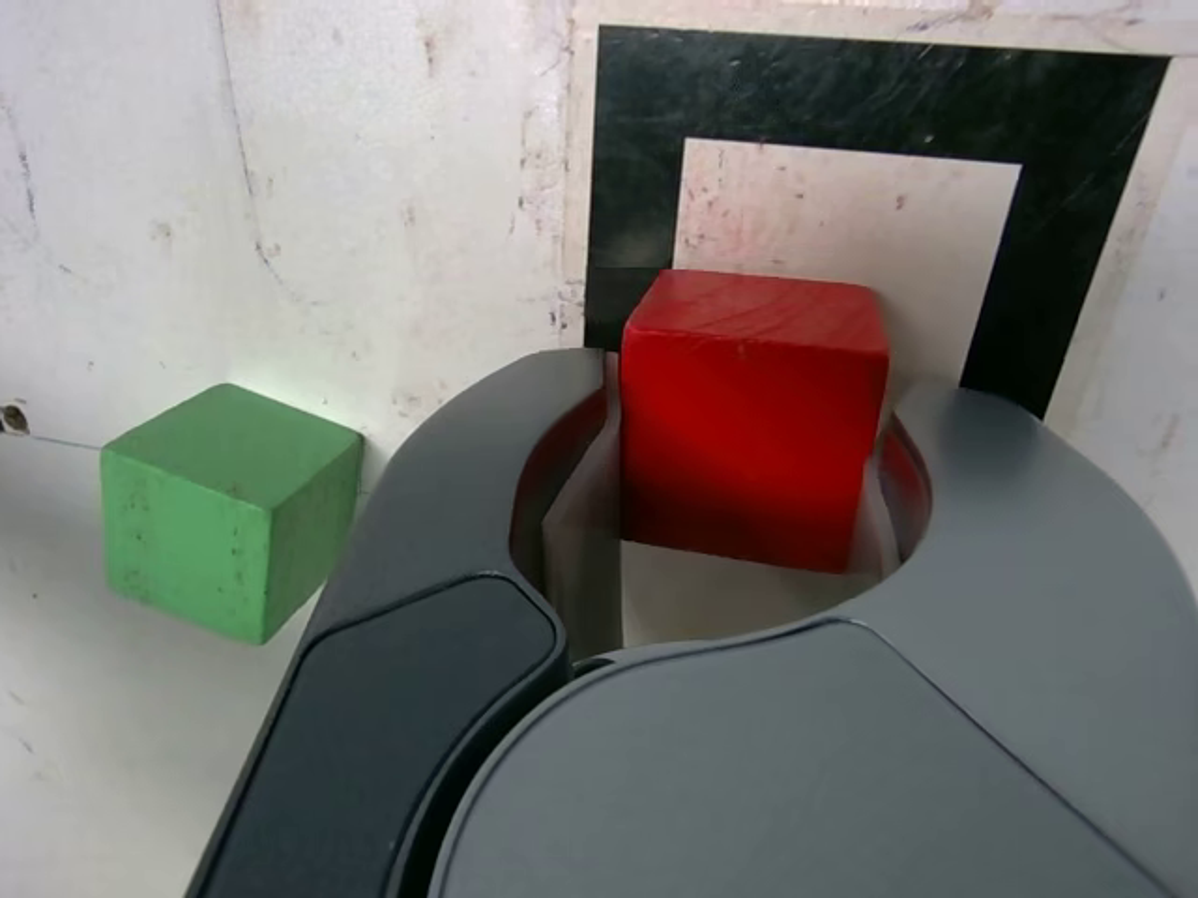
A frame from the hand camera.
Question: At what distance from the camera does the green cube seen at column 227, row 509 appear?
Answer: Approximately 15.2 centimetres.

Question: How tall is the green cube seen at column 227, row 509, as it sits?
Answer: It stands 4.1 centimetres high.

